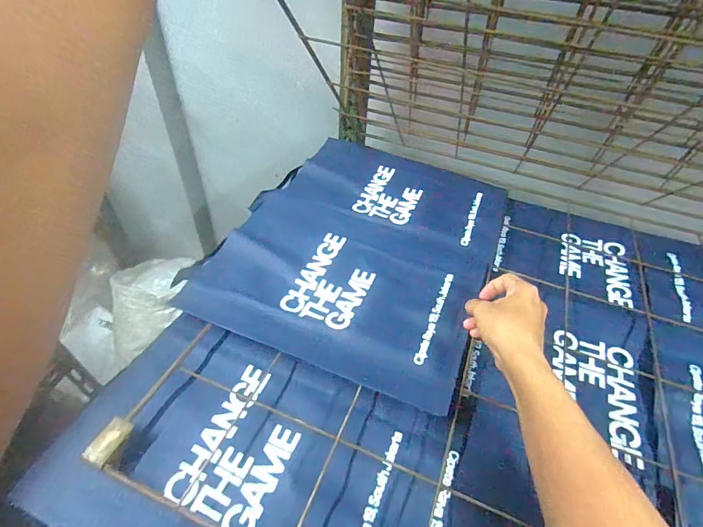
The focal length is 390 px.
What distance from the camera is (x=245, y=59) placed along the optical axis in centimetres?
102.0

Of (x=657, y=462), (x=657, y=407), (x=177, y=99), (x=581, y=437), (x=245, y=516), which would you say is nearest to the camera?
(x=581, y=437)

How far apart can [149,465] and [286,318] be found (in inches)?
7.70

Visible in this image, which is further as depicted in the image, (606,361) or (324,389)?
(606,361)

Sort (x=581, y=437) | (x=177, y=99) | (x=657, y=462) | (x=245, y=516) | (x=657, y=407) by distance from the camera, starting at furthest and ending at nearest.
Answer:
1. (x=177, y=99)
2. (x=657, y=407)
3. (x=657, y=462)
4. (x=245, y=516)
5. (x=581, y=437)

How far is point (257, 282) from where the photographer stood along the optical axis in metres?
0.501

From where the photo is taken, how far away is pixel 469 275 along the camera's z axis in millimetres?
531

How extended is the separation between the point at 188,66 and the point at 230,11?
0.171m

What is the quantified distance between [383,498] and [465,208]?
0.436 metres

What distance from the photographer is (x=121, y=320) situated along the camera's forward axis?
45.17 inches

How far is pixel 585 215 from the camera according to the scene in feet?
2.227

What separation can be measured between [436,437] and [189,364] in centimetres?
28.2

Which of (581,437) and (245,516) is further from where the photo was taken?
(245,516)

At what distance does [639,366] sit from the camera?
1.564 feet

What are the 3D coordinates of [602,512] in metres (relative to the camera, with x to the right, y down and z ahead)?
(0.176, 0.175, 0.279)

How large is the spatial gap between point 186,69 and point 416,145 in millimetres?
675

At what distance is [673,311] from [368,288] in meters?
0.405

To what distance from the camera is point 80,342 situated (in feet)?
4.401

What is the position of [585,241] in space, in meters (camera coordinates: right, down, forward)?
(0.381, -0.036, 0.642)

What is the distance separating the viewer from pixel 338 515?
0.359 metres

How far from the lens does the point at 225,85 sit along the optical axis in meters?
1.044

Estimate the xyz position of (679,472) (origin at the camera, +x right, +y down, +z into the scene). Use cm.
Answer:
(32.4, 20.6, 39.2)

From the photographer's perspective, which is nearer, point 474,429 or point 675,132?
point 474,429
